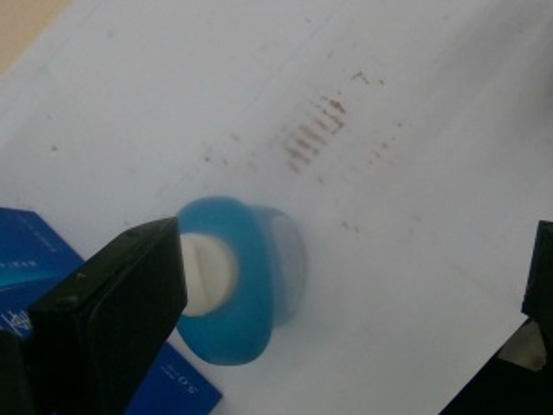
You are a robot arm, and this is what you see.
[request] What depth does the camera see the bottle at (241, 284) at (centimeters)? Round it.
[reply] Approx. 17cm.
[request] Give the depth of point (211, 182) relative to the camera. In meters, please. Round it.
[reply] Approx. 0.36m.
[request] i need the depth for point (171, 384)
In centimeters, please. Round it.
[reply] Approx. 31cm.
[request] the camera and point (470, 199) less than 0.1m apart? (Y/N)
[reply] N.
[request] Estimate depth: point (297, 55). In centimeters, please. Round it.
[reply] Approx. 36cm.
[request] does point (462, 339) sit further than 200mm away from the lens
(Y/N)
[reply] Y.
